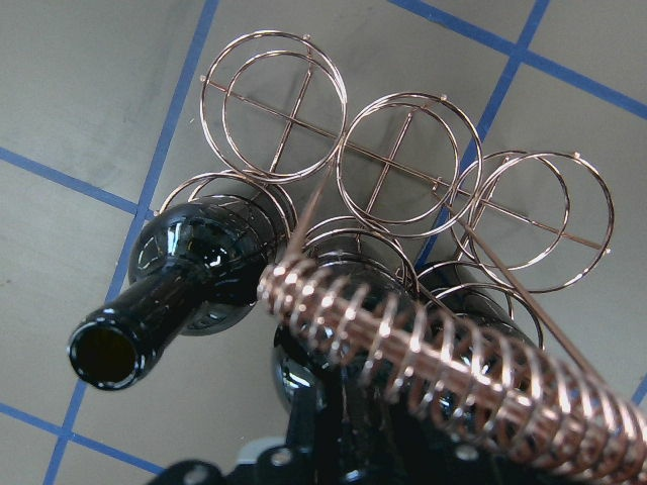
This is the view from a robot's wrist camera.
1. Tell me the distance from the viewpoint to the twisted handle at (445, 354).
roughly 11.5 centimeters
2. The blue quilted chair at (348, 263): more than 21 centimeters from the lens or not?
no blue quilted chair in view
3. What is the direct line distance between the spot at pixel (528, 98) and the spot at pixel (603, 315)?
roughly 20.0 centimeters
